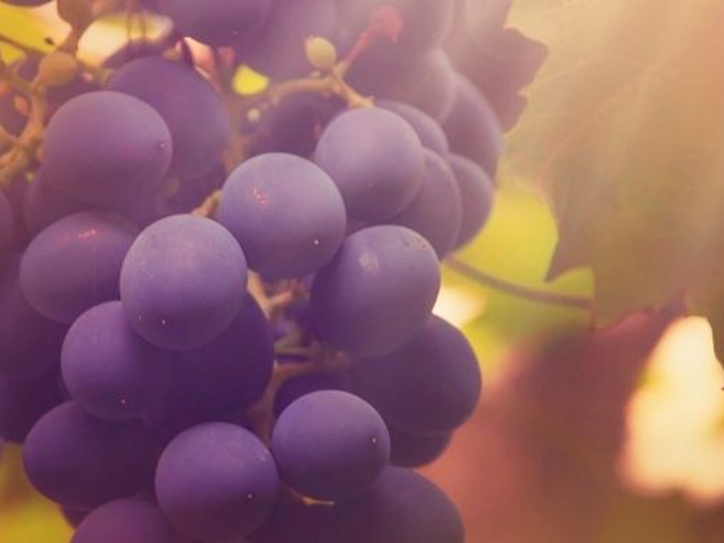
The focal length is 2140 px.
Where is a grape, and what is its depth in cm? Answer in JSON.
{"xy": [86, 457], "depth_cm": 25.2}
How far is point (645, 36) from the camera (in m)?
0.289
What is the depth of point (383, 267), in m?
0.249
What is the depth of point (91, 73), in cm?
26.4
